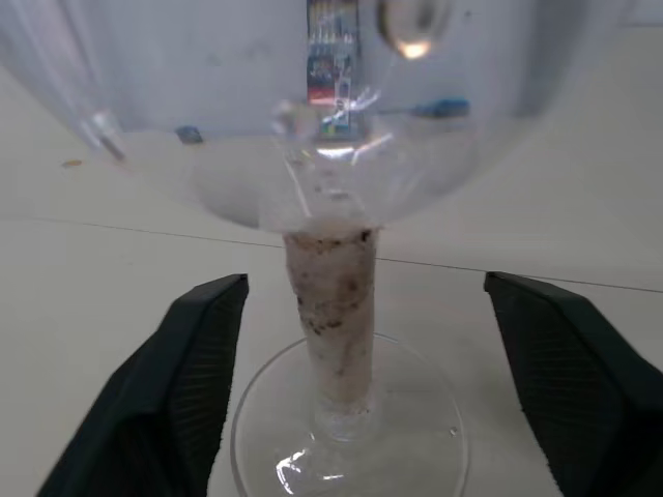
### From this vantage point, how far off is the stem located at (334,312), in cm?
Approximately 8.2 cm.

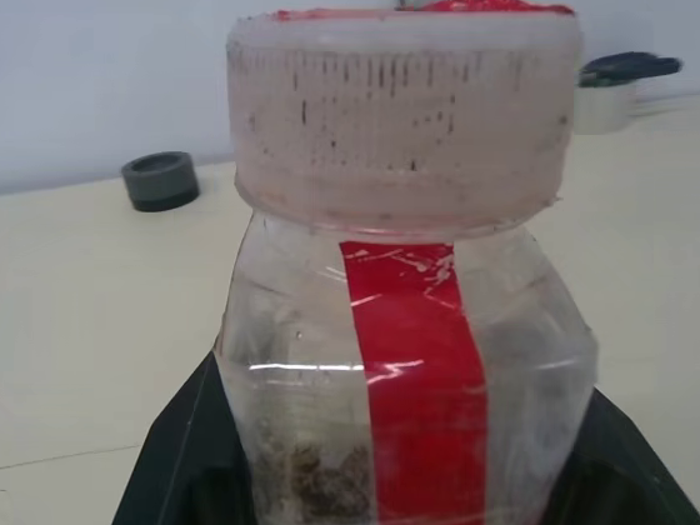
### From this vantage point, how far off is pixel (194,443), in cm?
Approximately 6.1 cm.

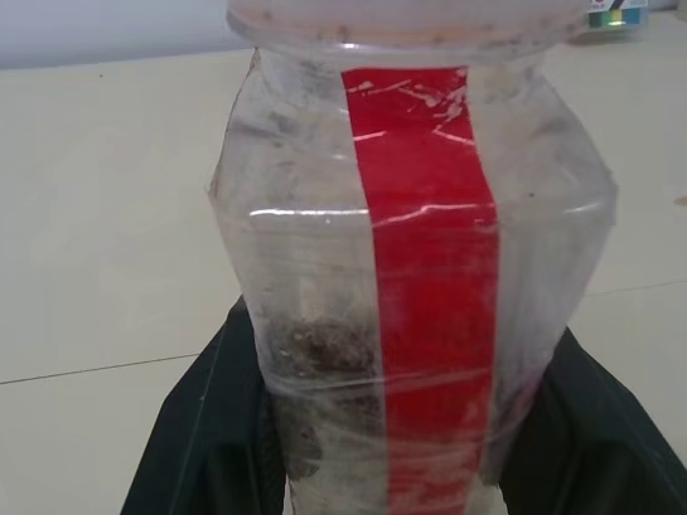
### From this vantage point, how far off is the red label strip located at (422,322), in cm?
Approximately 5.8 cm.

